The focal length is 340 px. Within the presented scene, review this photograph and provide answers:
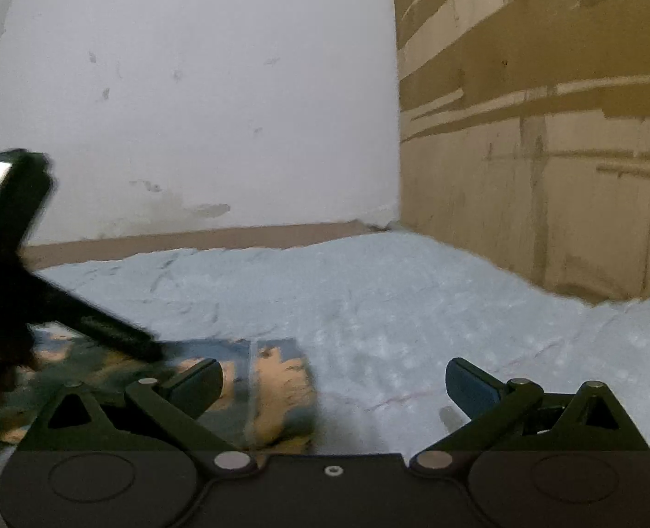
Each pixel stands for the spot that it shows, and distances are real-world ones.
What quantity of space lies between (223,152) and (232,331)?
1220mm

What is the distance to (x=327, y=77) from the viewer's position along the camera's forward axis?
1.307 m

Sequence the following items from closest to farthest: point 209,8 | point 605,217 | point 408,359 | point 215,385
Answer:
point 215,385, point 408,359, point 605,217, point 209,8

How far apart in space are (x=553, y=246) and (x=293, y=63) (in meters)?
1.247

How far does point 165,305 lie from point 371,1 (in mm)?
1554

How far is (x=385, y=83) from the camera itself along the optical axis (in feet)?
4.347

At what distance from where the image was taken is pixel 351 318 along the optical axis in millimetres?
327

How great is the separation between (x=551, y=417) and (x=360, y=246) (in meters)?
0.519

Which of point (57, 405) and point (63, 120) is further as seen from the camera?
point (63, 120)

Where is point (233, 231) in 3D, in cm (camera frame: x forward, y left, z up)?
(128.2, 34.7, 12.3)

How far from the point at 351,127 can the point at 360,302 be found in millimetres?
1171

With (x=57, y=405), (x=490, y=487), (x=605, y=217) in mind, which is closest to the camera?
(x=490, y=487)

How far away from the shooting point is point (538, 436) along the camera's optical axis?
2.18 inches

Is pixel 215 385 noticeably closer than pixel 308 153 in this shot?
Yes

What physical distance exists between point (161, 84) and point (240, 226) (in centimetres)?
75.7

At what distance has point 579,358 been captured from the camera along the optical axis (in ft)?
0.584

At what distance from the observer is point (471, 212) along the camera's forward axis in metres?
0.802

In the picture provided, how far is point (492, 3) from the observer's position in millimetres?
544

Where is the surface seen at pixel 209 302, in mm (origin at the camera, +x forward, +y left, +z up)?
(385, 135, -43)

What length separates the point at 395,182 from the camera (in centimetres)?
142.6

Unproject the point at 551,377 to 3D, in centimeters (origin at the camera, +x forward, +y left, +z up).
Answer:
(17.1, -14.0, -6.9)

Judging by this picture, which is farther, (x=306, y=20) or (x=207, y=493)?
(x=306, y=20)

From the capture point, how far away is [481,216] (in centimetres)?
76.0
